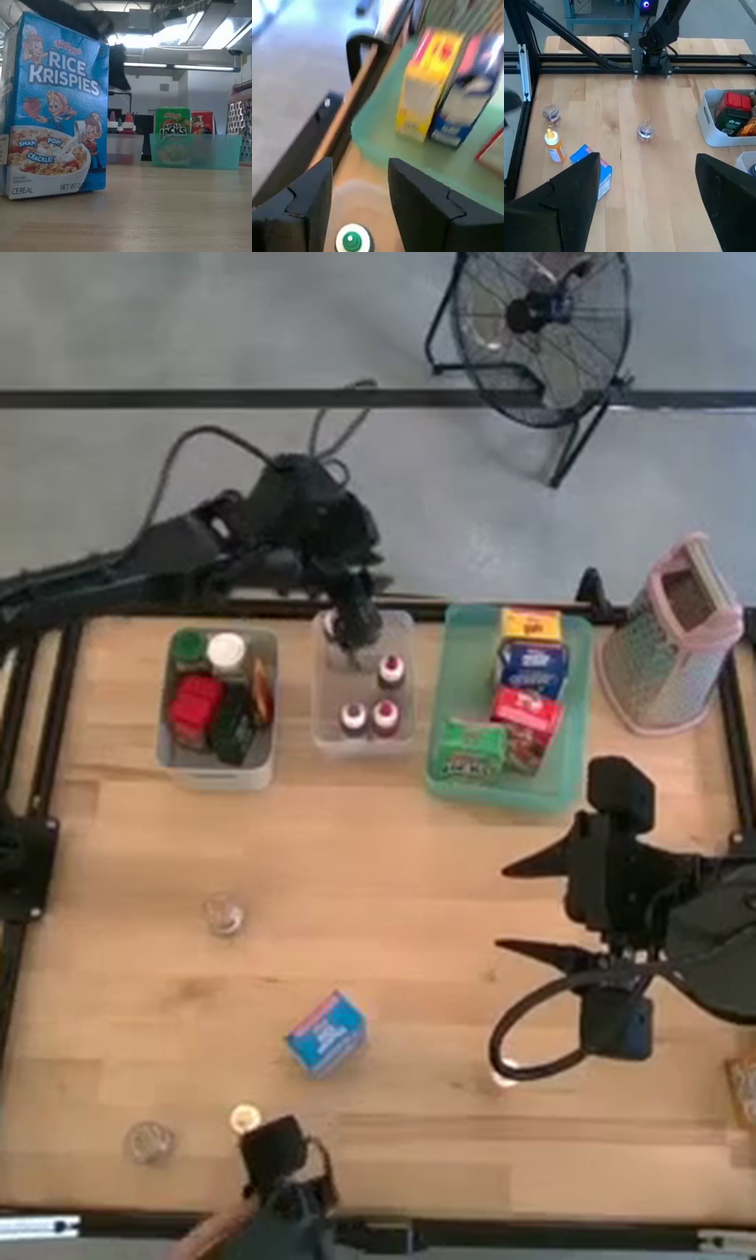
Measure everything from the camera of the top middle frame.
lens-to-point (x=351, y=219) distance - 289 millimeters.
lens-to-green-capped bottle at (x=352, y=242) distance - 187 millimeters.
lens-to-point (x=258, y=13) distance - 1910 millimeters.
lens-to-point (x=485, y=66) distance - 246 millimeters.
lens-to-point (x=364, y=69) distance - 401 millimeters.
